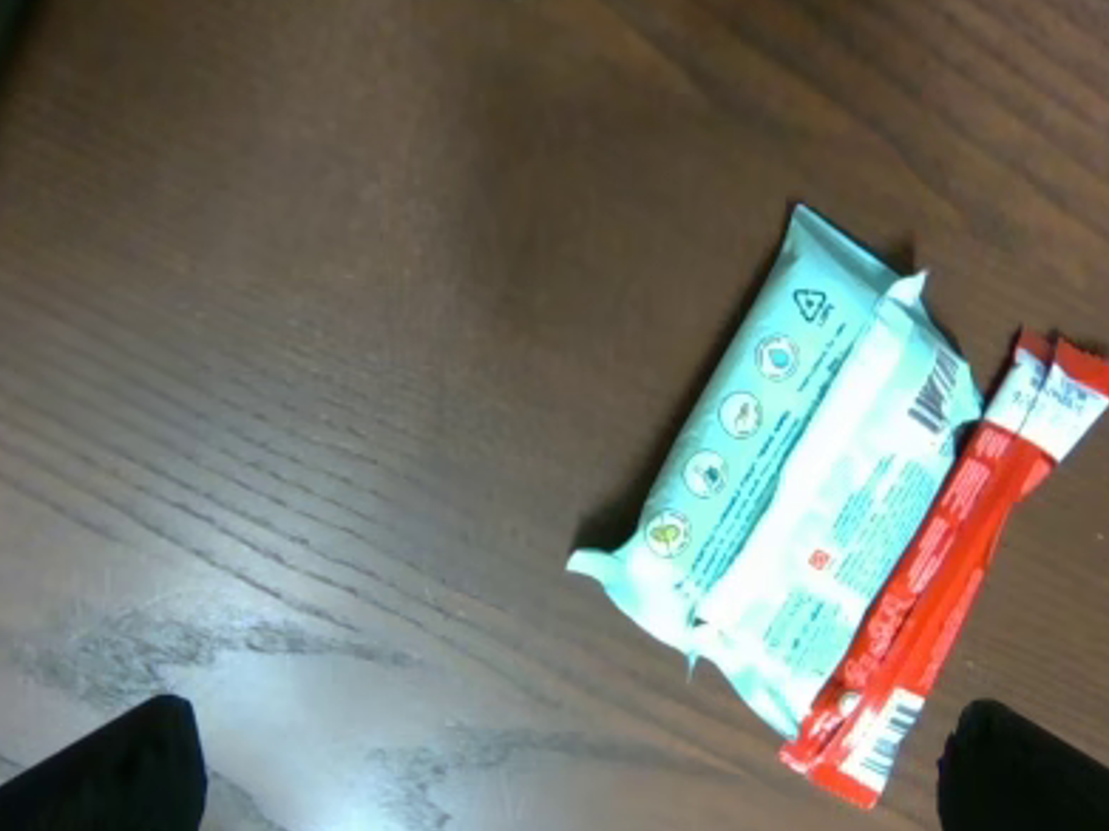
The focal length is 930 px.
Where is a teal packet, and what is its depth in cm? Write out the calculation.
Position in the image: (815, 449)
Endpoints: (679, 651), (921, 274)
Span in the image = √((921 - 679)² + (651 - 274)²) = 448 px
Real span ≈ 12.8 cm
Distance = focal length · real span / span in the image = 930 · 12.8 / 448 = 26.6 cm
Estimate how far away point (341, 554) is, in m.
0.265
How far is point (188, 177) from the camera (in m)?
0.250
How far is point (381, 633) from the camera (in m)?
0.269
